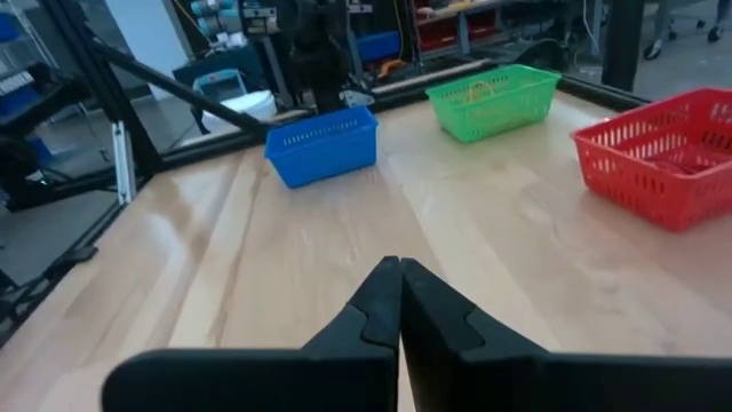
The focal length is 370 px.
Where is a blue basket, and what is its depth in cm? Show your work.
Position in the image: (321, 147)
Edge pixels: (272, 162), (375, 131)
Size in the image = √((375 - 272)² + (162 - 131)²) = 108 px
Physical size ≈ 13.9 cm
Distance from the camera = focal length × physical size / size in the image = 370 × 13.9 / 108 = 47.6 cm
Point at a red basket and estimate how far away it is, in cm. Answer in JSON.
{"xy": [654, 167], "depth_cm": 26.6}
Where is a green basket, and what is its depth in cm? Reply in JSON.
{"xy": [496, 101], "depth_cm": 46.8}
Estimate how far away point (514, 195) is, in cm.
37.3
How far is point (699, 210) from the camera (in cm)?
26.9
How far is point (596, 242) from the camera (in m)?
0.291
